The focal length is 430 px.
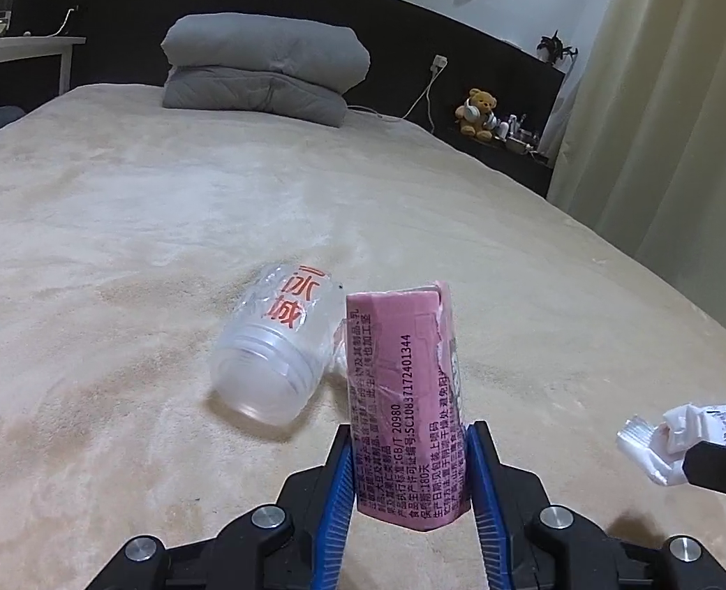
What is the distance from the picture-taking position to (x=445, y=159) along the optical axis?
4.021 ft

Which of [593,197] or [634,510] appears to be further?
[593,197]

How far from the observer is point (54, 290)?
0.28 m

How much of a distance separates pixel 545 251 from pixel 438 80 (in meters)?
1.53

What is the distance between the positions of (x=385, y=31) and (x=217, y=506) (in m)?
1.96

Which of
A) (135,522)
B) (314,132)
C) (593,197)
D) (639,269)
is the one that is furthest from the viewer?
(593,197)

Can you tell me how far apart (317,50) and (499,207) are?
2.810ft

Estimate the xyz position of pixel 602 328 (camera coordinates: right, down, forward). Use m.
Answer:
(0.287, 0.037, 0.462)

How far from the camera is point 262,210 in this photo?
51.4 cm

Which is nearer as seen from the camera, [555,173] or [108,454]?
[108,454]

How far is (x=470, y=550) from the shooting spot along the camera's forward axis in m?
0.18

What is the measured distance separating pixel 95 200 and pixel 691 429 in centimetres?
59.0

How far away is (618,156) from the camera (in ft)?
5.42

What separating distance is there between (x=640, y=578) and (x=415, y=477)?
5.8 cm

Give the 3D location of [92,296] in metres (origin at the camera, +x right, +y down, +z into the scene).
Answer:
(-0.202, -0.003, 0.275)

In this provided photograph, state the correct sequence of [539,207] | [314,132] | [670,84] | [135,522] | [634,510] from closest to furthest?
1. [135,522]
2. [634,510]
3. [539,207]
4. [314,132]
5. [670,84]

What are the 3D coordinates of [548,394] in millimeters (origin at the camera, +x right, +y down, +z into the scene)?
(153, 82, 327)

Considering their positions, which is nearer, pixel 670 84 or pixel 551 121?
pixel 670 84

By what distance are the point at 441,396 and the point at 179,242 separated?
1.166 feet

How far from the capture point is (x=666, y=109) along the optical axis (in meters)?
1.35

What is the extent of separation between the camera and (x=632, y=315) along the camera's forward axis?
20.84 inches

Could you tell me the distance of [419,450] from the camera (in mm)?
97

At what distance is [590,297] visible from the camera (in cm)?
54.0
